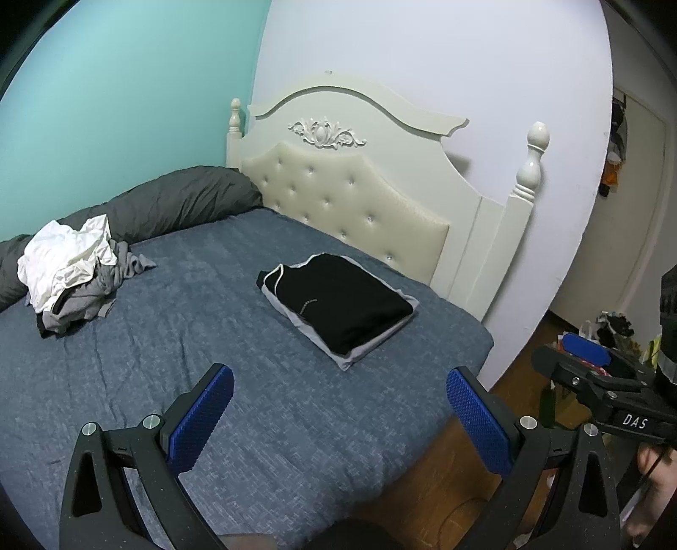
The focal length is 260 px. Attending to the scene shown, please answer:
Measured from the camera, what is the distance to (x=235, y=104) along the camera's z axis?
1.085m

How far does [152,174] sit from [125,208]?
37.3cm

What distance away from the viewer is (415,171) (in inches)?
26.71

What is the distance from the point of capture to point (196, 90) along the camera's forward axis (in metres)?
0.910

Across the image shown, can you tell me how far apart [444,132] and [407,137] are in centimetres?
11.8

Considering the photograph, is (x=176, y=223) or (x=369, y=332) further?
(x=176, y=223)

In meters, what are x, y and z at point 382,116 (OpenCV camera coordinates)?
(0.130, -0.521, 0.660)

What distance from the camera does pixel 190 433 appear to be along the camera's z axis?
0.071m

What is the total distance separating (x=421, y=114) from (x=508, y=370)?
1.389 metres

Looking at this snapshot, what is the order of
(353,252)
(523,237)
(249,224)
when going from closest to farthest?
(523,237)
(353,252)
(249,224)

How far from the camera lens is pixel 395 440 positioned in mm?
393

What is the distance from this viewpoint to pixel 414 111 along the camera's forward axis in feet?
1.906

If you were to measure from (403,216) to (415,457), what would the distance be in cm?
63.6

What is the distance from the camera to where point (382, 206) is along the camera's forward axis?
78.1cm

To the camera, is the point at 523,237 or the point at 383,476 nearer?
the point at 383,476

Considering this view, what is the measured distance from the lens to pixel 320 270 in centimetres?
67.6

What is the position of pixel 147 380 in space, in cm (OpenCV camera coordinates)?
(-40.8, 19.5, 42.2)
